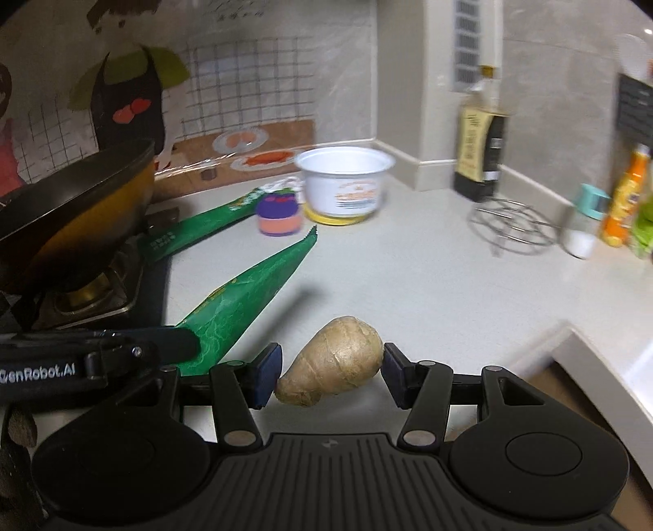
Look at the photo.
Query: Is the breadth of the purple sponge seen at <280, 213> smaller than 28 mm? Answer yes or no.
Result: No.
Query: How wide is the white cup seen at <344, 182>, for grasping purposes? Roughly is fine.
Result: Approximately 120 mm.
Query: For this photo, is the purple sponge seen at <280, 213> or the wok seen at <73, 205> closer to the camera?
Result: The wok.
Query: Measure how far the wok seen at <73, 205> and the white bench seen at <409, 277> are from each other. Roughly is fine.
Result: Approximately 377 mm.
